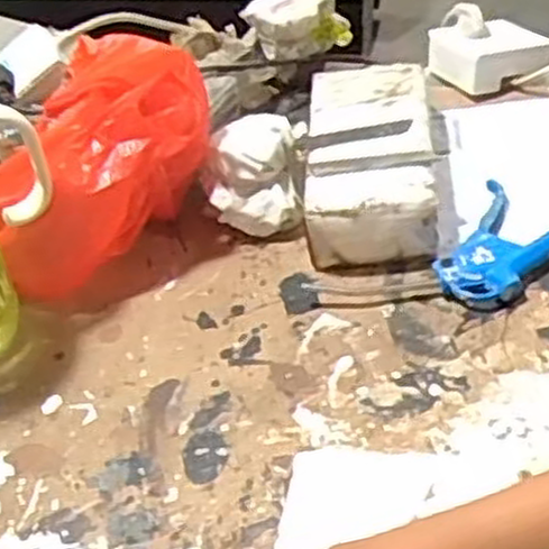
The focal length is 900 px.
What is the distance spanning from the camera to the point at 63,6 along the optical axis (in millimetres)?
1472

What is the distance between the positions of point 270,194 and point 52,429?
0.24 meters

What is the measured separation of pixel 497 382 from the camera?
58.2cm

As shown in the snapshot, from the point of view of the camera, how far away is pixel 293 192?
2.339 feet

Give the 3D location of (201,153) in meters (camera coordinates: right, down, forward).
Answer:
(-0.058, -0.097, 0.719)

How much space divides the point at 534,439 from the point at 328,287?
0.618 ft

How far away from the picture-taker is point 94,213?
26.70 inches

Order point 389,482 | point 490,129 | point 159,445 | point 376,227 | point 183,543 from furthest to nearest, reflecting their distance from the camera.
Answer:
point 490,129
point 376,227
point 159,445
point 183,543
point 389,482

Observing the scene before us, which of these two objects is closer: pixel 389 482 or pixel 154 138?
pixel 389 482

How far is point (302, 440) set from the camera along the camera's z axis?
0.58 meters

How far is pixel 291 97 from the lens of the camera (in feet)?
2.78

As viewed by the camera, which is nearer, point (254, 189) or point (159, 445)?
point (159, 445)

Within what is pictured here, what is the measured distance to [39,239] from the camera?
2.213 ft

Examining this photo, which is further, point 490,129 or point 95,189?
point 490,129

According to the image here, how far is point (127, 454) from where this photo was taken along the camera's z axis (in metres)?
0.59

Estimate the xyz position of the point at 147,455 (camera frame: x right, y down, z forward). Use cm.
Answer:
(-8.3, 11.9, 58.7)

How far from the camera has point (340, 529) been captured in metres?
0.42

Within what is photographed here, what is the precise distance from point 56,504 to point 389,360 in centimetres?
23.8

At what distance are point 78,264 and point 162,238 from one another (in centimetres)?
7.4

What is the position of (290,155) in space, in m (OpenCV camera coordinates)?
(0.012, -0.094, 0.713)

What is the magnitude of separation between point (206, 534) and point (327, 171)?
0.28 m

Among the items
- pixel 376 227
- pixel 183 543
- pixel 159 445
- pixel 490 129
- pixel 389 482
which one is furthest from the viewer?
pixel 490 129

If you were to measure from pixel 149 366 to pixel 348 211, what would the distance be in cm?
18.2
